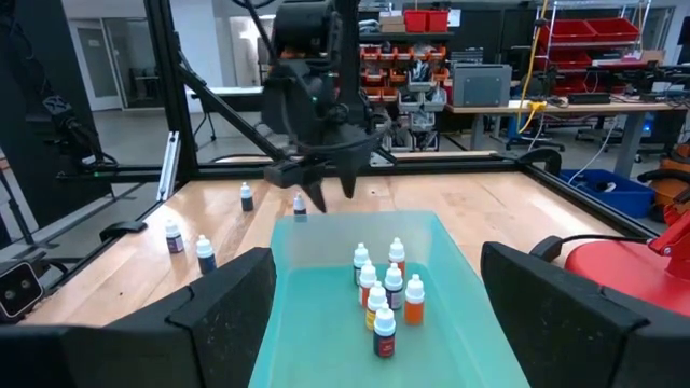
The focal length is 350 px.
The bottle at column 415, row 286 relative to the end effector axis, up/down, as seen from the wrist camera? (in inches) Format: JSON Use signs: + is up.
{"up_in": -5.3}
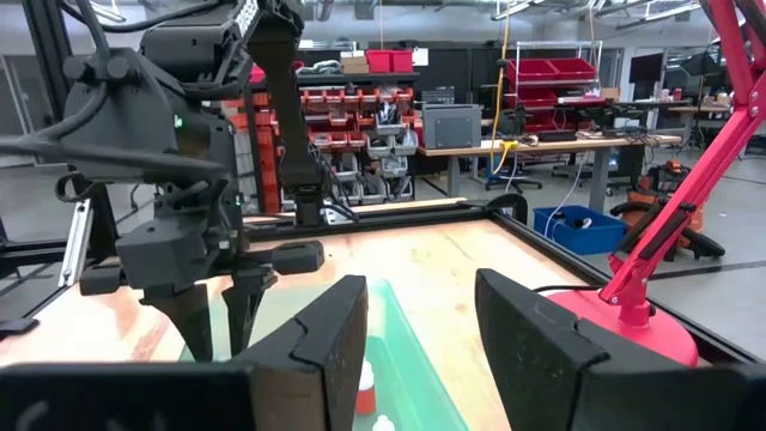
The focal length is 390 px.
The bottle at column 368, row 411 relative to the end effector axis, up/down, as seen from the wrist camera? (in inches) Format: JSON Use signs: + is up.
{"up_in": -8.1}
